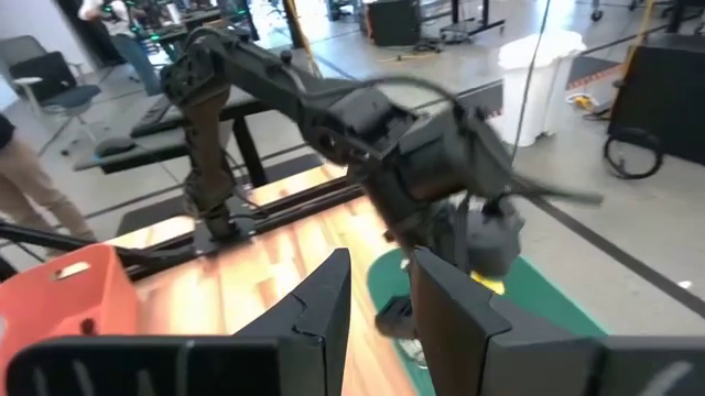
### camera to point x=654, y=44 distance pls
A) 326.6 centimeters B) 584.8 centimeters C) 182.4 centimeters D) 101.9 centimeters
C) 182.4 centimeters

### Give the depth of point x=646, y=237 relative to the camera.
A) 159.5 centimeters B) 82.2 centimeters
A) 159.5 centimeters

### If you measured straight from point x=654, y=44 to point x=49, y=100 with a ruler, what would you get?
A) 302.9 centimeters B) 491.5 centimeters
B) 491.5 centimeters

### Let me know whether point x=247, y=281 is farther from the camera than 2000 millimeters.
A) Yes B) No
B) No

